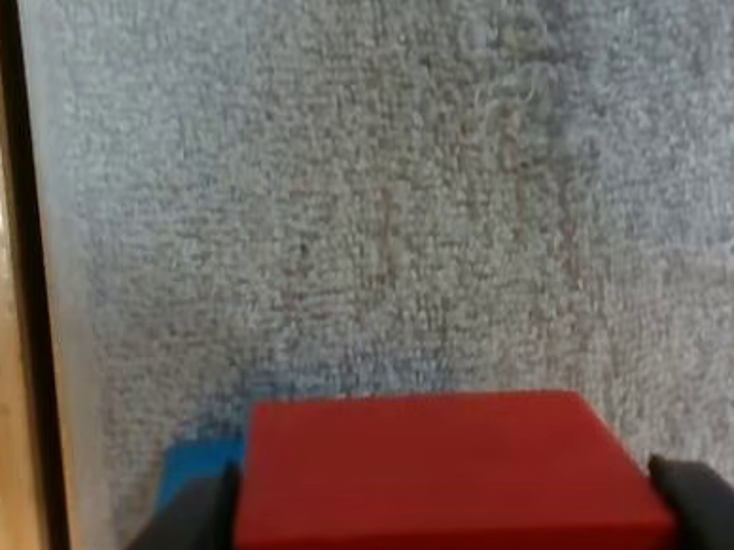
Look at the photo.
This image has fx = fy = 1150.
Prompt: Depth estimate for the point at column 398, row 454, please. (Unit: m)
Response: 0.105 m

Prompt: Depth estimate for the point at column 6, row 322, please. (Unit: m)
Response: 0.223 m

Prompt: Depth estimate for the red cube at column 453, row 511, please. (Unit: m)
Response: 0.094 m

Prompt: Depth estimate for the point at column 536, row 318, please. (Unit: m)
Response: 0.238 m

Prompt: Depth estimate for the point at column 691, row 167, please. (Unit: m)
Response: 0.236 m

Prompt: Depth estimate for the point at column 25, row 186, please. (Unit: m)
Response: 0.224 m

